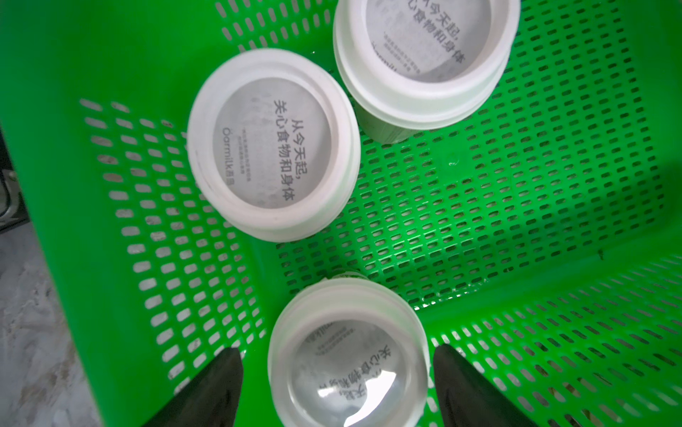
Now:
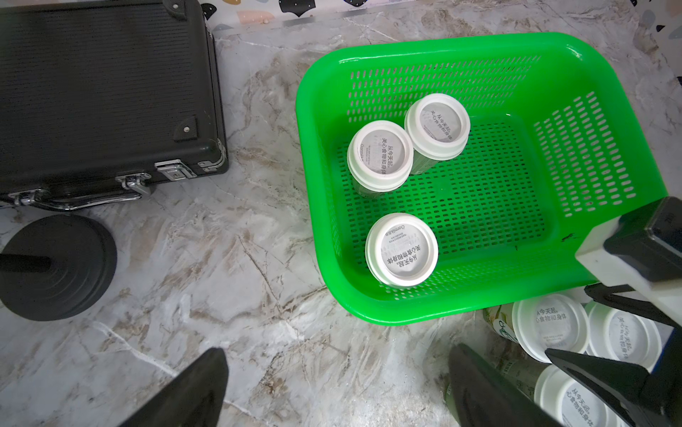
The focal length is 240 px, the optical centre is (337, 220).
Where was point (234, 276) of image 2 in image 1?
hidden
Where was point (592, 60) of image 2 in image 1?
out of view
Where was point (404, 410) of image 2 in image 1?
out of view
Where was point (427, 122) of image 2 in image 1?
[393, 22]
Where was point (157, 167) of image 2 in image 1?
out of view
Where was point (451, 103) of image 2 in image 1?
out of view
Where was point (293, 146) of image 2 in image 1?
hidden
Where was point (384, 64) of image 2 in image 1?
out of view
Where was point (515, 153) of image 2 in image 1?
[614, 47]
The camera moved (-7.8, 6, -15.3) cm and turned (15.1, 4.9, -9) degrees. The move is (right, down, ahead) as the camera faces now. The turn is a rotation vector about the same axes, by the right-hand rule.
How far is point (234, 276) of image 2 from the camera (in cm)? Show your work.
In image 1: hidden, so can't triangulate
Estimated depth ≈ 29.1 cm
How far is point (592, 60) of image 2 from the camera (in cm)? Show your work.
In image 1: out of view, so can't triangulate
Estimated depth ≈ 27.5 cm
